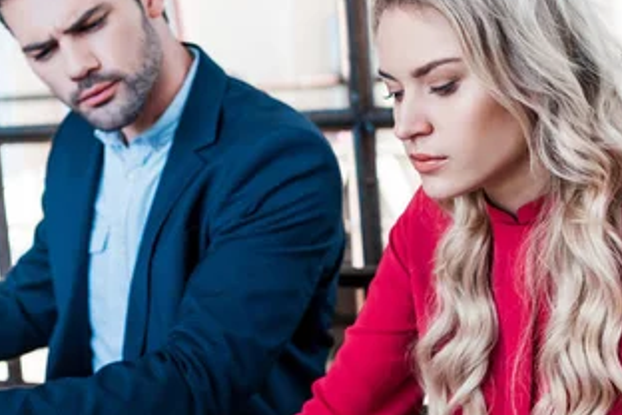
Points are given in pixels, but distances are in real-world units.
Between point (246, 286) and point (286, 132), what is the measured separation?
0.28m

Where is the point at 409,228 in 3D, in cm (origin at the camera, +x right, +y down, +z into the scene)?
(13, 3, 187)

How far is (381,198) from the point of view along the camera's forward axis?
9.48 feet

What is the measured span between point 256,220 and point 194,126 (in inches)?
8.9

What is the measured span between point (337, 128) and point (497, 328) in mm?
1184

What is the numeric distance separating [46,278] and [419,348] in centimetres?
102

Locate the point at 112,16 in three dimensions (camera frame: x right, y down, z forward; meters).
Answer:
(-0.32, -0.30, 2.26)

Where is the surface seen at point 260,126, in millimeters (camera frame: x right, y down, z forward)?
(-79, -126, 2220)

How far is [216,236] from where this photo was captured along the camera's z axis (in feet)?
6.98

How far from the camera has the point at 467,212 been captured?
1762 millimetres

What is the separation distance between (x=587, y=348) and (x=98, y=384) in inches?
25.7

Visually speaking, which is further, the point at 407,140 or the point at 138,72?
the point at 138,72

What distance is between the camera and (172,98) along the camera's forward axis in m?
2.34

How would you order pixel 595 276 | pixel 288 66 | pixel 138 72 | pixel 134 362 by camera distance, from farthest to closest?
pixel 288 66
pixel 138 72
pixel 134 362
pixel 595 276

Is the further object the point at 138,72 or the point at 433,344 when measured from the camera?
the point at 138,72

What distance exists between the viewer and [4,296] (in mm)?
2590

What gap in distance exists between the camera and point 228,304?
79.1 inches

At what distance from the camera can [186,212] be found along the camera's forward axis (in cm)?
217

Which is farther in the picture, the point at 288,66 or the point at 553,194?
the point at 288,66

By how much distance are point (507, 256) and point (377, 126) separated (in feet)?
3.66

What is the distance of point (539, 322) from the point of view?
1.70m

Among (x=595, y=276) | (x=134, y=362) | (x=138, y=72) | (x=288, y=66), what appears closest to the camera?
(x=595, y=276)

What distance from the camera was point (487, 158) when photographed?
1.66 meters
